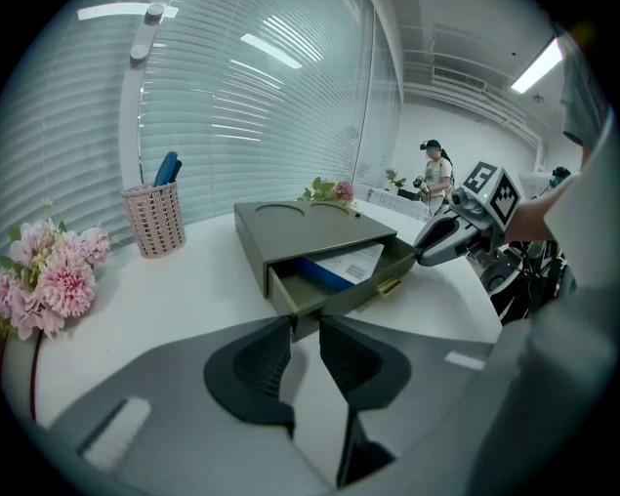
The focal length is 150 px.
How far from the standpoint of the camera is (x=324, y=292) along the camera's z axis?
152mm

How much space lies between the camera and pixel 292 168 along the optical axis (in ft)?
1.553

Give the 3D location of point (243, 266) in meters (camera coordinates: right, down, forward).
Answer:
(-0.088, 0.024, 0.183)

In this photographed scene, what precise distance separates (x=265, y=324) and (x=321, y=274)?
0.291 ft

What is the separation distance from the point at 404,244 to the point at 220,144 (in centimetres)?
41.4

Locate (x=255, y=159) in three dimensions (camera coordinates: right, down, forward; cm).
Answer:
(-14.5, -23.7, 34.2)

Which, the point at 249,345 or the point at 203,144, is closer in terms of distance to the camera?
the point at 249,345

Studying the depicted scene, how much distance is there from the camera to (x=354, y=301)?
0.130 metres

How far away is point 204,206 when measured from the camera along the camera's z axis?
28.4 cm

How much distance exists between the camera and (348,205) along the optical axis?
0.411m

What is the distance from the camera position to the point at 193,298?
123mm

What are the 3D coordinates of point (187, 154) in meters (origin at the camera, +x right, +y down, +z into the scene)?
(-0.239, -0.184, 0.206)

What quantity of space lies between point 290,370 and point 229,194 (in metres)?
0.377

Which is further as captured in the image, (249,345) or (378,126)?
(378,126)

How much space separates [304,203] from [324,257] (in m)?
0.142

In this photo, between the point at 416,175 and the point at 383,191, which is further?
the point at 416,175

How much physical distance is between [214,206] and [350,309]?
1.159 feet

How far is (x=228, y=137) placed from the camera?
0.842 ft

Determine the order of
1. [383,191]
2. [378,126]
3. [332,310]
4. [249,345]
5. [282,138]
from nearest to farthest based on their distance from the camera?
1. [249,345]
2. [332,310]
3. [282,138]
4. [378,126]
5. [383,191]

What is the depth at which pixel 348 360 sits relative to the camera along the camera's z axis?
0.219ft

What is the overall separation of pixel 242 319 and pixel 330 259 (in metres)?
0.107

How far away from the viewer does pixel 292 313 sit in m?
0.100

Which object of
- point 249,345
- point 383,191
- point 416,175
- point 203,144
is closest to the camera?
point 249,345
